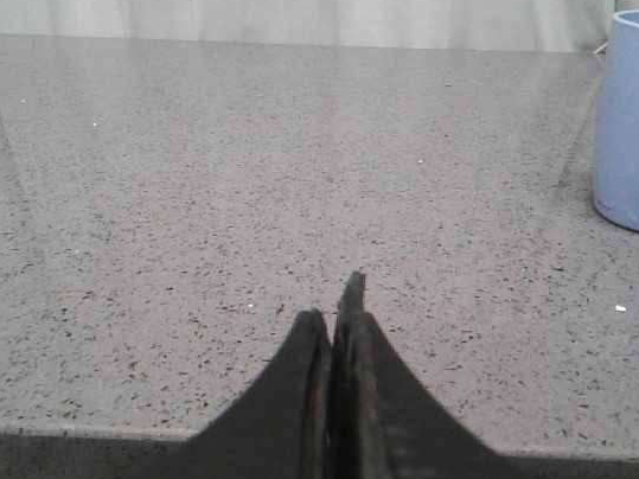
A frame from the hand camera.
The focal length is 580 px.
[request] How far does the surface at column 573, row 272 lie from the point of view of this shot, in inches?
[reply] 10.9
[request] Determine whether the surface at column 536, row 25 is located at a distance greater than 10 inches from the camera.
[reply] Yes
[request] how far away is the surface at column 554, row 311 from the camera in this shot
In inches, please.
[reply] 9.8
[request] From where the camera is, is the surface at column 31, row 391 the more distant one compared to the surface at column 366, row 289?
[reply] No
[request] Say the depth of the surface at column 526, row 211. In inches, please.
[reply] 13.1
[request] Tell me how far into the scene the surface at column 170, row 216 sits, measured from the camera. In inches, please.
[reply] 12.8
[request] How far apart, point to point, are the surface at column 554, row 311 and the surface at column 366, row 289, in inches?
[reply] 3.2
